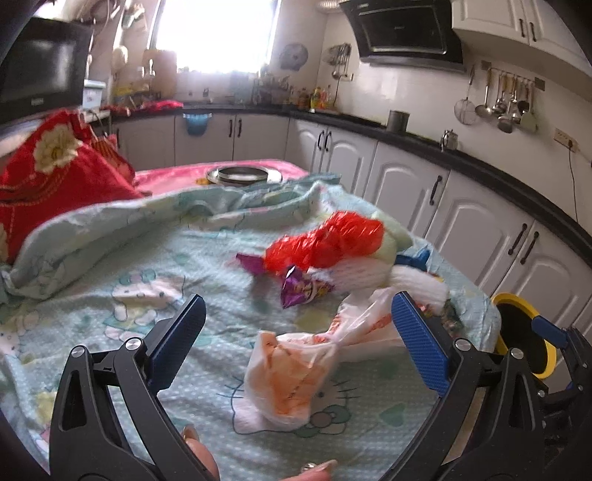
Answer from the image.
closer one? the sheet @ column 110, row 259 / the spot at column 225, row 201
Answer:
the sheet @ column 110, row 259
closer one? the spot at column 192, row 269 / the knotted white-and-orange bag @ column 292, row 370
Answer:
the knotted white-and-orange bag @ column 292, row 370
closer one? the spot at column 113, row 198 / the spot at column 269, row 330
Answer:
the spot at column 269, row 330
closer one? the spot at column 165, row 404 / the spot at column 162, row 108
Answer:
the spot at column 165, row 404
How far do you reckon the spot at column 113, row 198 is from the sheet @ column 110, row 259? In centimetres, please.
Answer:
roughly 10.9cm
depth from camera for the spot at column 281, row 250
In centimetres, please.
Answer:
roughly 27.5cm
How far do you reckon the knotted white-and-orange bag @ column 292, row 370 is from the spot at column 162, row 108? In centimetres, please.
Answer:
roughly 149.7cm
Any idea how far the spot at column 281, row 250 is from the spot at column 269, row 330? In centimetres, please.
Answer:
roughly 10.0cm
